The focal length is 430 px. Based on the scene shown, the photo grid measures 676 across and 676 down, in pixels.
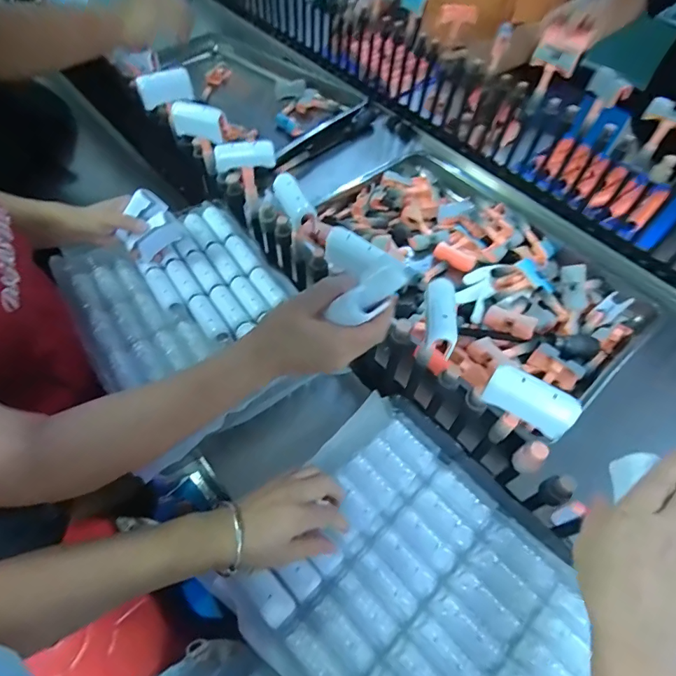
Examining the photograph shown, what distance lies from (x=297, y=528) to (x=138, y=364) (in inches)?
11.59

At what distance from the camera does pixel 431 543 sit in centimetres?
47.3

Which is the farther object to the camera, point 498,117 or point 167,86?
point 498,117

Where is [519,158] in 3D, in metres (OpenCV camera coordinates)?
(0.393, -0.388, 0.930)

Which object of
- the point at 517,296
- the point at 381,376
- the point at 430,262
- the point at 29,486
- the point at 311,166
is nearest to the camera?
the point at 29,486

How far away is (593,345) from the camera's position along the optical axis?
68.5 centimetres

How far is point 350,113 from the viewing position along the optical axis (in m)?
1.010

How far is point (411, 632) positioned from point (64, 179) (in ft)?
3.539

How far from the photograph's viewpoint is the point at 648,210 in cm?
79.4

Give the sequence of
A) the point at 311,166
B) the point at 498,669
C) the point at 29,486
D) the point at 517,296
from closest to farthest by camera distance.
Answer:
1. the point at 29,486
2. the point at 498,669
3. the point at 517,296
4. the point at 311,166

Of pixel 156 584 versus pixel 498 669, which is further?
pixel 498 669

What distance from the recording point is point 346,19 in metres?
1.061

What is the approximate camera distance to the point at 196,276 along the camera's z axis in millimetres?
616

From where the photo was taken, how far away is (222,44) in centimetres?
124.3

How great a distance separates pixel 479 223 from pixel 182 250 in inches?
21.62

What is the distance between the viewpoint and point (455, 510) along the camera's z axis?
1.601 feet

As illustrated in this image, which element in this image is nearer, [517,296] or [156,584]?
[156,584]

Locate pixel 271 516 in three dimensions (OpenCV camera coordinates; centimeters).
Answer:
(-5.9, 16.0, 38.3)

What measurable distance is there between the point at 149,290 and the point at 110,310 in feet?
0.190

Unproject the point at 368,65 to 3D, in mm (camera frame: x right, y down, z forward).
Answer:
(78, -696, 1097)

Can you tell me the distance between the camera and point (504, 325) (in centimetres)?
68.6

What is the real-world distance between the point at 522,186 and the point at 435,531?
79.4cm

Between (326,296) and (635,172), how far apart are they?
72.7 cm
